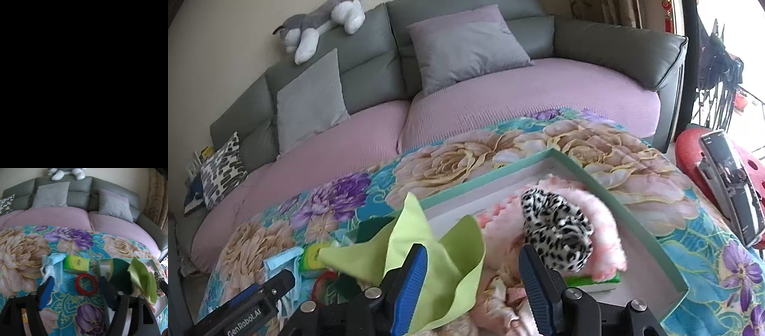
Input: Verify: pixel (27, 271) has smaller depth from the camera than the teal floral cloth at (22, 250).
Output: yes
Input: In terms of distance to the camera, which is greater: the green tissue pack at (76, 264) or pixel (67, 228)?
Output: pixel (67, 228)
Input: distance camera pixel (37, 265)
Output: 193 mm
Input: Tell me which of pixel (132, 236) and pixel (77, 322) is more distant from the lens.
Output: pixel (132, 236)
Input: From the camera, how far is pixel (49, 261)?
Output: 147 mm
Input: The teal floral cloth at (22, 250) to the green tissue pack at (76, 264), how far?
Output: 197 mm
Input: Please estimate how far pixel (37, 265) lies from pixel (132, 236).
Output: 558 mm
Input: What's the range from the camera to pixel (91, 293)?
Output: 159 mm
